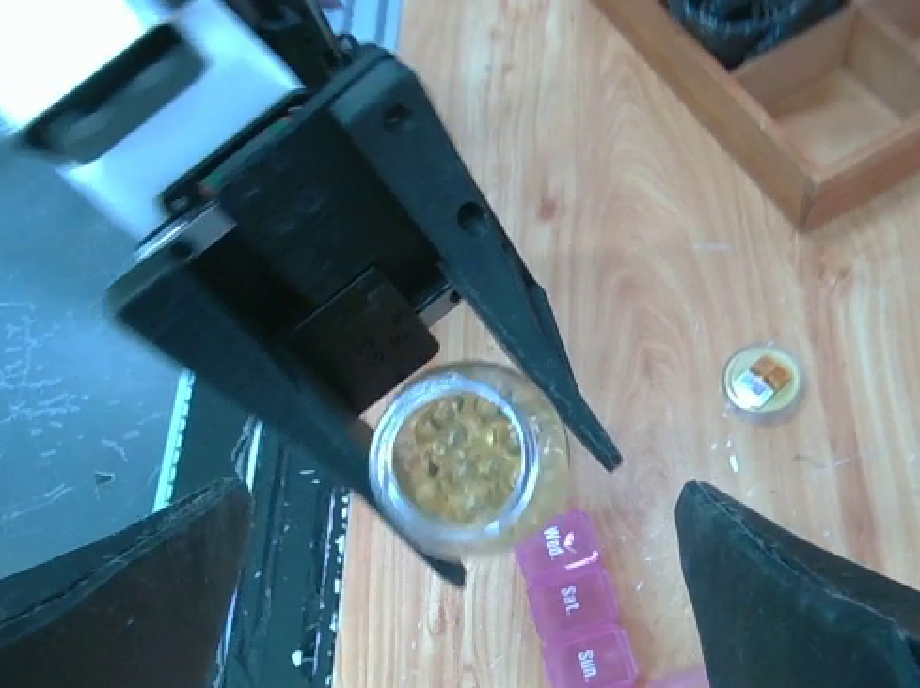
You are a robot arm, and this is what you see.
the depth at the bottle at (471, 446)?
I'd say 6.7 inches.
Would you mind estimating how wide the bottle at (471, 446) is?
1.8 inches wide.
